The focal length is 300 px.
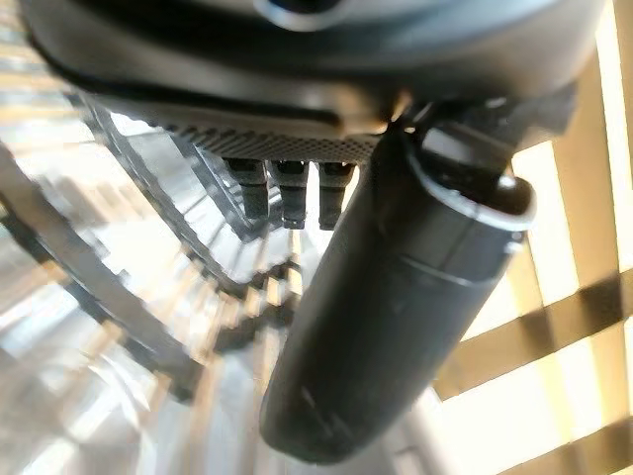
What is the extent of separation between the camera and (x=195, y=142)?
69mm

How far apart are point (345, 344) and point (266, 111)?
0.154 feet

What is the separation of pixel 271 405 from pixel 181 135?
7.1 centimetres

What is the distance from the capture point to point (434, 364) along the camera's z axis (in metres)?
0.063

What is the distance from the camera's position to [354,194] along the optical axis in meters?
0.063

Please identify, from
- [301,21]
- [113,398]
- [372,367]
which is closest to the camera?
[301,21]

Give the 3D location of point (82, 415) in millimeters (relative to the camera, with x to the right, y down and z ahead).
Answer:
(-101, 67, 122)

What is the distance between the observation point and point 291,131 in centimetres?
6.0

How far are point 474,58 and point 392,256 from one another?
31 millimetres

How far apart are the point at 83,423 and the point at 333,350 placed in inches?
4.93

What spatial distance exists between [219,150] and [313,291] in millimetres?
41

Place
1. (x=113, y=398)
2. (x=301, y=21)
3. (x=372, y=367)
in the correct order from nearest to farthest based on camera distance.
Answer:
(x=301, y=21) → (x=372, y=367) → (x=113, y=398)

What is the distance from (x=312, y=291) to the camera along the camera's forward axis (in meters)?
0.070

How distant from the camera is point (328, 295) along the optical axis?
6.3cm

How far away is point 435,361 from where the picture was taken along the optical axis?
6.2 centimetres

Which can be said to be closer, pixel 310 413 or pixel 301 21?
pixel 301 21

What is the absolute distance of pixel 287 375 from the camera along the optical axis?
2.94 inches

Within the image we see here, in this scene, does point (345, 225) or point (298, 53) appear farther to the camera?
point (345, 225)

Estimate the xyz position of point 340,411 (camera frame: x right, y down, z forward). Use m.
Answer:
(0.002, 0.036, 0.067)

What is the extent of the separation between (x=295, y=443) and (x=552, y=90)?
90 millimetres

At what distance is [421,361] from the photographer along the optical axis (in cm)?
6.1

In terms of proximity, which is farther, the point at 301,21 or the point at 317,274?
the point at 317,274

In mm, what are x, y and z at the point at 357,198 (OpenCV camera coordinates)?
(5, -10, 60)
